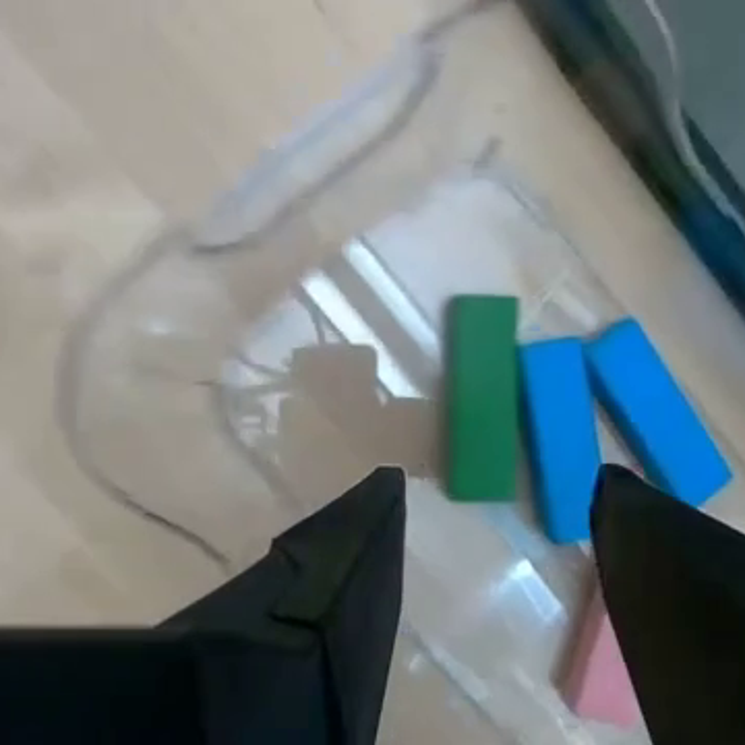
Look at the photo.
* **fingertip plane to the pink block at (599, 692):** 9.8 cm
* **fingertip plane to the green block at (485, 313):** 13.7 cm
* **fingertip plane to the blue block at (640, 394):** 13.7 cm
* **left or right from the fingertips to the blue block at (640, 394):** right
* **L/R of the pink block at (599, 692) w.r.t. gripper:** right
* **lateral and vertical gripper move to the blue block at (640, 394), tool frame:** right 6.2 cm; down 3.9 cm
